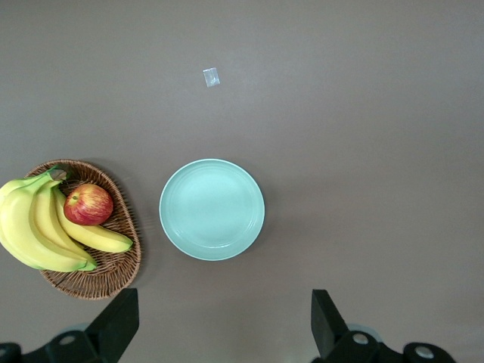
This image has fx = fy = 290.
Tell me how far into the scene the pale mint plate at pixel (212, 209) sits, measured from the camera. Roughly is fine.
57 centimetres
Find the true width of the pale mint plate at pixel (212, 209). Roughly is fine.
20 centimetres
